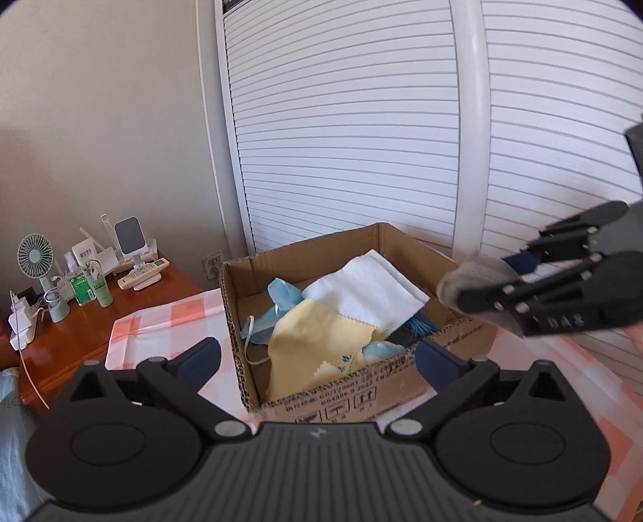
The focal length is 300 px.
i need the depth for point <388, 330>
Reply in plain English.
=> 29.0 cm or so.
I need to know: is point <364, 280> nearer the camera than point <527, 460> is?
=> Nope
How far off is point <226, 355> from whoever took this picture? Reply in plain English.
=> About 34.2 cm from the camera.
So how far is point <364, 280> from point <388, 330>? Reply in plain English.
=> approx 7.5 cm
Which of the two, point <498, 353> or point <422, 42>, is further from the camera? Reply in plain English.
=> Point <422, 42> is the farther one.
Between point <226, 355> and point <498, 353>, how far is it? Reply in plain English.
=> ~32.2 cm
